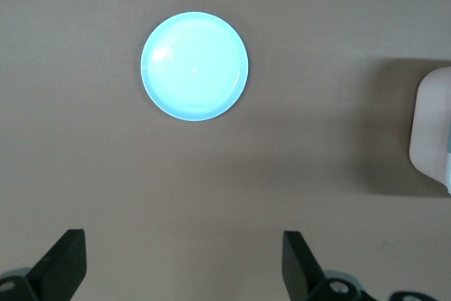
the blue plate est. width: 188 mm
